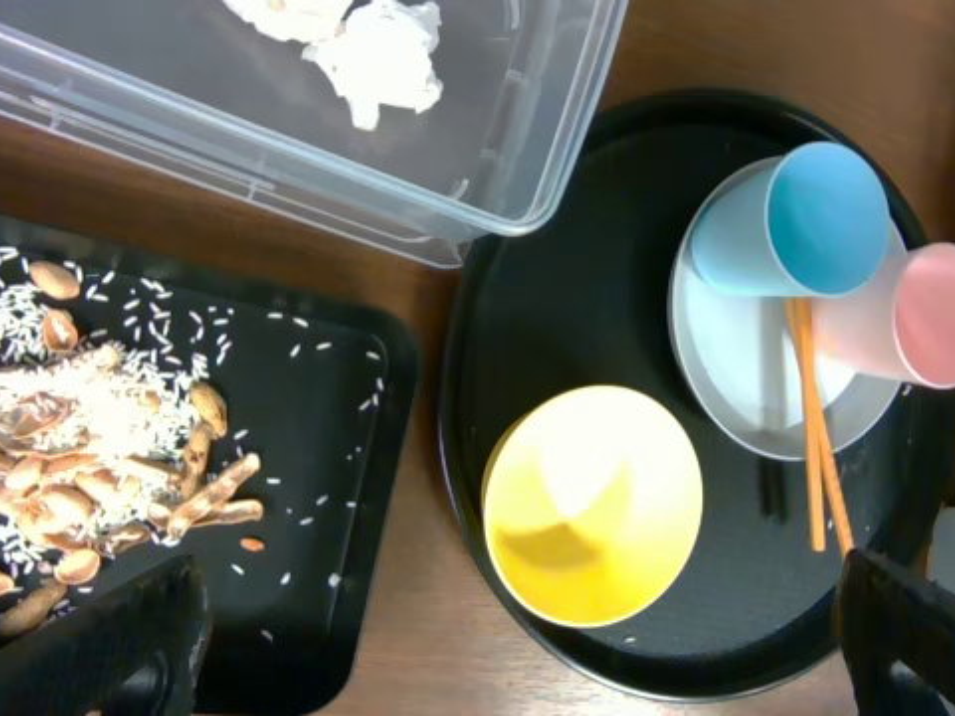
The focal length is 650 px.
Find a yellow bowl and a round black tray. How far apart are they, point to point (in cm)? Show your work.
Yellow bowl: at (593, 474), depth ≈ 36.8 cm
Round black tray: at (558, 327), depth ≈ 36.5 cm
Difference in the image plane ≈ 8.6 cm
Depth difference = 36.8 - 36.5 = 0.3 cm
Distance = sqrt(difference in the image plane^2 + depth difference^2) = sqrt(8.6^2 + 0.3^2) = 8.6 cm
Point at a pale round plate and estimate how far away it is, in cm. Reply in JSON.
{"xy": [731, 339], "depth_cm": 39.9}
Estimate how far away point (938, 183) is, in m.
0.470
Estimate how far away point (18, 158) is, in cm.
28.3
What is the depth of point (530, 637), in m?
0.364
